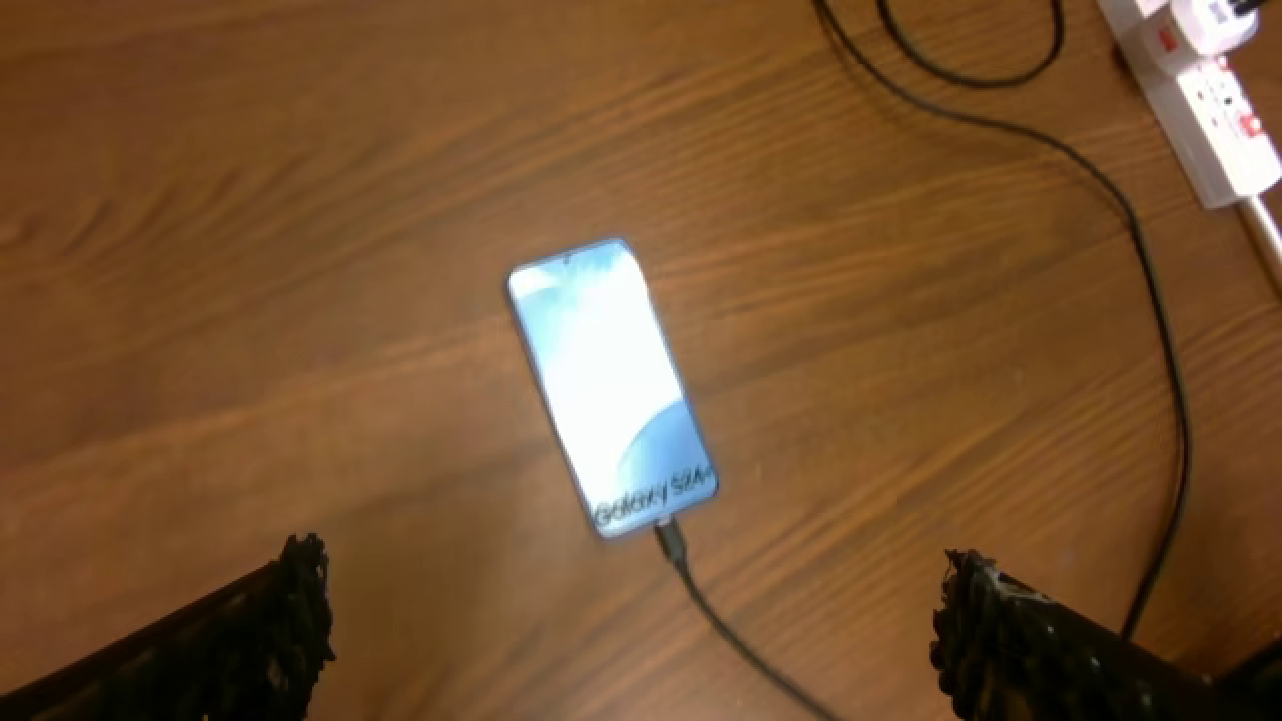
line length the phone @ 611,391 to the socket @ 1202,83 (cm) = 50
